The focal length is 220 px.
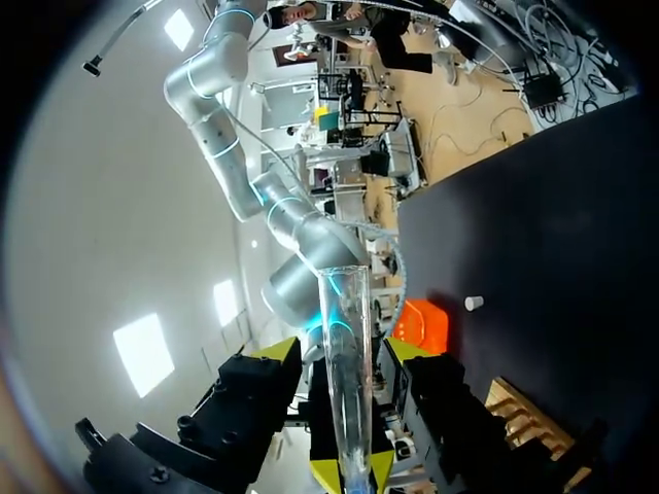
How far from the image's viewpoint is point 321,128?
2.23 m

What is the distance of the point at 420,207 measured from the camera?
1.669 feet

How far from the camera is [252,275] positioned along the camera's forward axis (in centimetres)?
408.6

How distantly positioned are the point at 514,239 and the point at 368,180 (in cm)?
448.6

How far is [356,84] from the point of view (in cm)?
217.1

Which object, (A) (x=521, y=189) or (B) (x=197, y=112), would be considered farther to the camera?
(B) (x=197, y=112)

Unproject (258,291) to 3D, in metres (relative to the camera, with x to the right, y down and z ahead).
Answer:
(-1.685, 0.712, 4.318)

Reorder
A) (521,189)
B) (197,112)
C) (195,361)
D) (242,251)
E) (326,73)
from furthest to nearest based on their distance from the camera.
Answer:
(242,251)
(326,73)
(195,361)
(197,112)
(521,189)

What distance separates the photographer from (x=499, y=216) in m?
0.24

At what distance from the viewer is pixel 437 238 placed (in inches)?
17.38

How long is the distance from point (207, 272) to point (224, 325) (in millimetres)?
850

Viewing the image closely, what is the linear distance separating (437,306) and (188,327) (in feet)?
8.21

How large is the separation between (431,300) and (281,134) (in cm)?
607.0

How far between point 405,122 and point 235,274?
339.4 cm

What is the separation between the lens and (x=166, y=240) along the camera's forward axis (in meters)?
1.74

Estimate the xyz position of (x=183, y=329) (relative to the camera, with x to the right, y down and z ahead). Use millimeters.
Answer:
(-1686, 781, 1831)

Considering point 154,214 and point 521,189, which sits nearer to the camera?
point 521,189

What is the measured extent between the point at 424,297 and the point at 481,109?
126.8 cm

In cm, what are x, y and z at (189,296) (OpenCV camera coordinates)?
(-173.5, 45.5, 207.7)

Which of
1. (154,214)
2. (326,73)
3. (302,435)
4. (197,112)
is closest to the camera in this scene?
(197,112)

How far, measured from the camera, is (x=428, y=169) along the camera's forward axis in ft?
5.89

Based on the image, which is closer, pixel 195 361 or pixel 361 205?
pixel 195 361

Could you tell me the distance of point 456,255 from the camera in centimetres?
36.9
